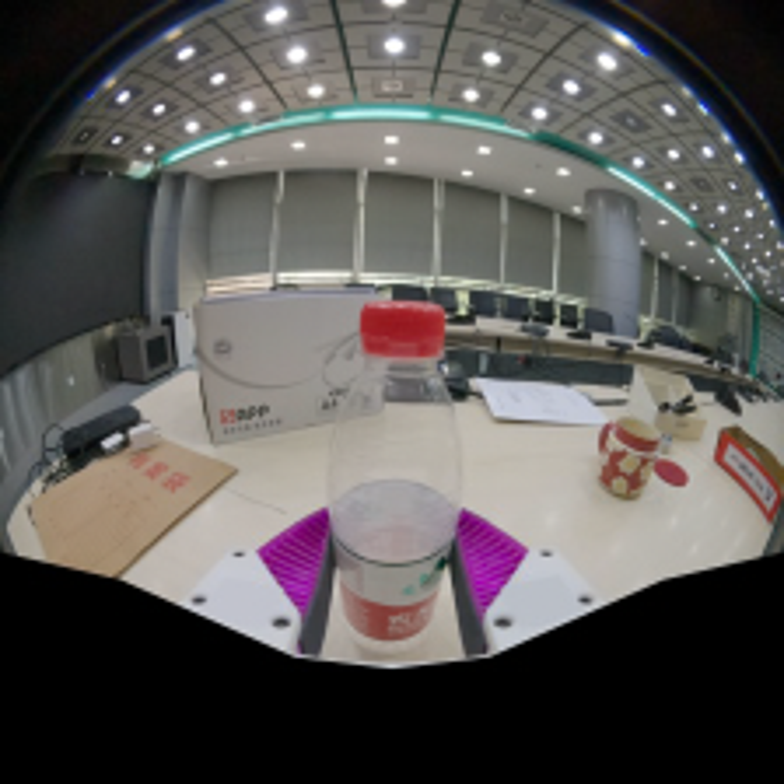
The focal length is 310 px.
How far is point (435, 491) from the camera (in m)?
0.112
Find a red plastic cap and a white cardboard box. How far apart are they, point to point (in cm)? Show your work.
Red plastic cap: at (404, 334), depth: about 10.0 cm
White cardboard box: at (281, 372), depth: about 44.3 cm
Gap across the image: about 17.4 cm
Depth gap = 44.3 - 10.0 = 34.3 cm
Distance = sqrt(gap across the image^2 + depth gap^2) = sqrt(17.4^2 + 34.3^2) = 38.5 cm
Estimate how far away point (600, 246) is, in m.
3.343
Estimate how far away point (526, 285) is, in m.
5.341
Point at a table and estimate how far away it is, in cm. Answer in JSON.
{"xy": [561, 474], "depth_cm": 38.1}
